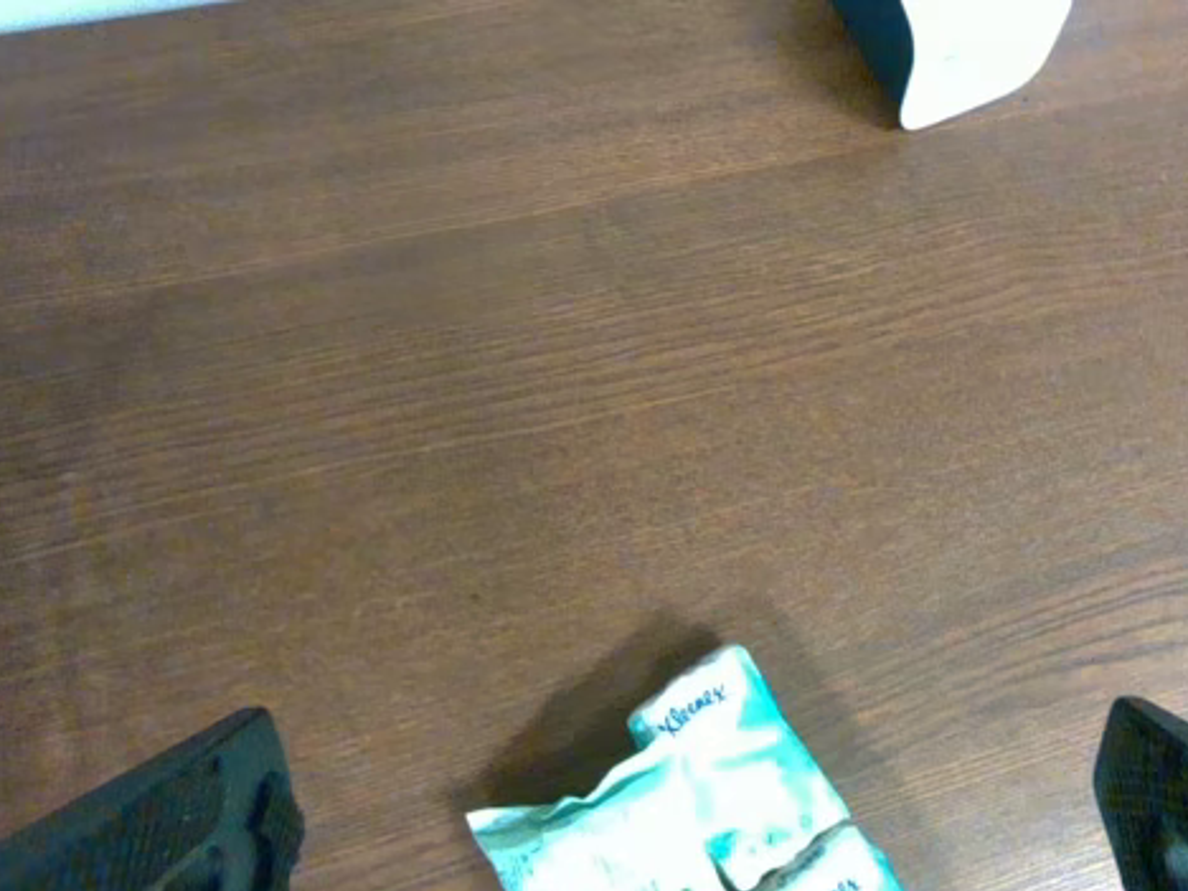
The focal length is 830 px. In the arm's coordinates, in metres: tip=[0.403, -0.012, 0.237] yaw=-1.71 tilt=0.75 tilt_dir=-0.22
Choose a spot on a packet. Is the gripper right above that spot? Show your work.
Packet: at (765, 795)
Going straight down, the gripper lands at: (648, 722)
Gap right in the picture ≈ 0.043 m
Gap up in the picture ≈ -0.025 m
Picture right, in the arm's axes = (cos(yaw), sin(yaw)) = (cos(-1.71), sin(-1.71)) = (-0.139, -0.990)
Picture up, in the arm's axes = (-sin(yaw), cos(yaw)) = (0.990, -0.139)
Move = gap right * picture right + gap up * picture up = 0.043 * (-0.139, -0.990) + (-0.025) * (0.990, -0.139) = (-0.031, -0.039) m
Target = tip + move = (0.403, -0.012) + (-0.031, -0.039) = (0.372, -0.051) m
Distance to move = sqrt((-0.031)^2 + (-0.039)^2) = 0.050 m
Lined up (within 0.02 m)? 0.050 >= 0.02, so no
